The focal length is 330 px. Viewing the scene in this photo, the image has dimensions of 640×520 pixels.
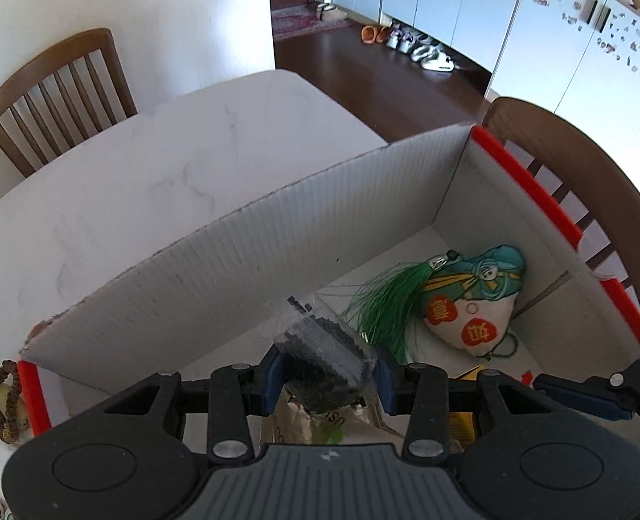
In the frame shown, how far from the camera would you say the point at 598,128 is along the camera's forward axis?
1.08 meters

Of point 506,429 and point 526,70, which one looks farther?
point 526,70

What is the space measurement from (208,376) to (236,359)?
2.3 centimetres

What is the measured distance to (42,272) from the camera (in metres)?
0.25

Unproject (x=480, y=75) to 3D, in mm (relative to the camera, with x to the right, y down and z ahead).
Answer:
(956, -1125, 1624)

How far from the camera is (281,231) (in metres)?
0.16

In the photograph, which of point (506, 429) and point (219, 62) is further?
point (219, 62)

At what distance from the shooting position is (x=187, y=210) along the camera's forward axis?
0.911ft

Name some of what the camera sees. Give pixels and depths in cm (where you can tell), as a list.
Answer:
- clear bead packet (320, 348)
- box (243, 259): 16.4 cm

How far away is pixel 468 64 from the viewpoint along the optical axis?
5.404 ft

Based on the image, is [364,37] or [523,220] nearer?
[523,220]

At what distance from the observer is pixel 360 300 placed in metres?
0.23

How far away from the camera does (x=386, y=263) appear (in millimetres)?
248

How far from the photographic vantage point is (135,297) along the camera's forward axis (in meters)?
0.14

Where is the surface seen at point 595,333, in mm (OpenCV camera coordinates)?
(162, 42, 144)

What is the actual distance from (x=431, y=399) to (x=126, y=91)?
1066 mm

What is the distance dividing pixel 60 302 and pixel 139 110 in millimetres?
975

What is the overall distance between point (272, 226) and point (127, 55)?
1.04 metres
